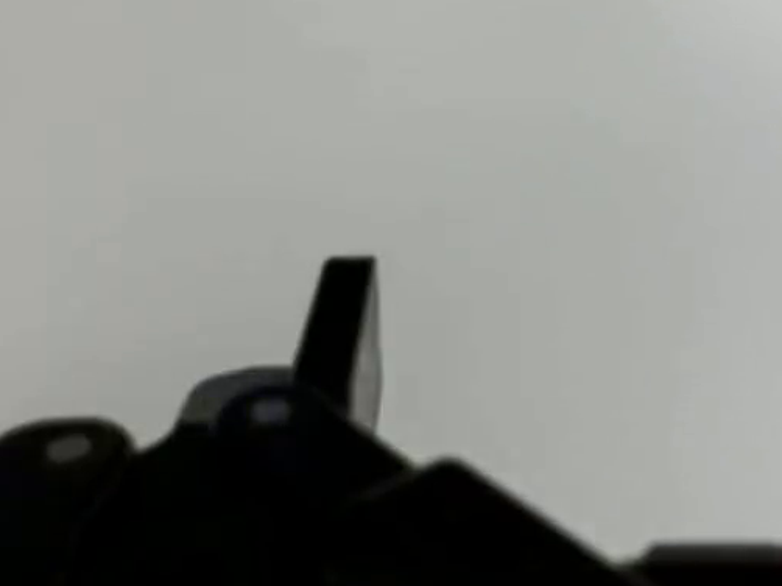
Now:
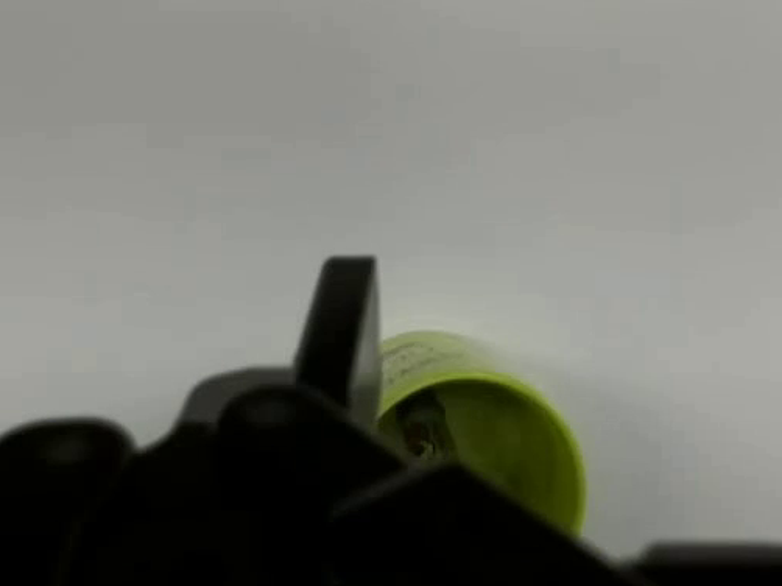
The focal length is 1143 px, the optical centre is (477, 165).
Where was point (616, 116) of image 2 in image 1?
[462, 433]
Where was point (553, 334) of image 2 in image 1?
out of view
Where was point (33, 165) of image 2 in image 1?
out of view
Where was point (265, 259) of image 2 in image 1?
out of view
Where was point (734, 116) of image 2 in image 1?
[563, 409]
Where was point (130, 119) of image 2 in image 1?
hidden
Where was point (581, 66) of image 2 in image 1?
[426, 399]
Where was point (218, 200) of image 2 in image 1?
out of view
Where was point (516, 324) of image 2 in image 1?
out of view
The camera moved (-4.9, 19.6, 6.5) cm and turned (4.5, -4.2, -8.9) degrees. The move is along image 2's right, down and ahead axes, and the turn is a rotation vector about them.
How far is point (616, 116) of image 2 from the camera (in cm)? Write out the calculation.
Match in image 1: (462, 433)
Lens distortion: small
With the camera's turn undone = (462, 433) rotated by (-4.5, 4.2, 8.9) degrees = (497, 530)
Disparity in y = 530 - 116 = 414 px
Pixels from centre = 530 - 165 = 365 px
Depth = (focal length * move down - pixels from centre * move ahead) / disparity = (1143 * 19.6 - 365 * 6.5) / 414 = (22402.8 - 2372.5) / 414 = 20030.3 / 414 = 48.4 cm
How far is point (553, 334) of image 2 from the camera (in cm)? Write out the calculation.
Match in image 1: out of view, so can't triangulate
Depth by eye ~ 48.0 cm
